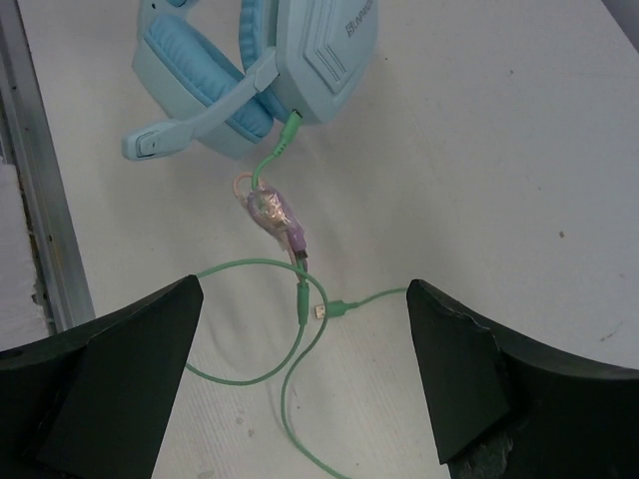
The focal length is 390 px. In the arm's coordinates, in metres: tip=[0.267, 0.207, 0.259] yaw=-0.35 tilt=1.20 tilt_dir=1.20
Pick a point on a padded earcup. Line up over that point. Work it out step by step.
Padded earcup: pixel (201, 67)
Going straight down, the gripper lands at: (298, 338)
Offset right in the image ~ -0.062 m
Offset up in the image ~ 0.139 m
Image right, in the arm's axes = (cos(yaw), sin(yaw)) = (cos(-0.35), sin(-0.35)) = (0.939, -0.343)
Image up, in the arm's axes = (-sin(yaw), cos(yaw)) = (0.343, 0.939)
Move = offset right * image right + offset up * image up = -0.062 * (0.939, -0.343) + 0.139 * (0.343, 0.939) = (-0.011, 0.152) m
New position = tip + move = (0.267, 0.207) + (-0.011, 0.152) = (0.256, 0.359) m
Length of the move = sqrt((-0.011)**2 + 0.152**2) = 0.152 m
Lined up before the move (within 0.02 m)? 0.152 >= 0.02, so no
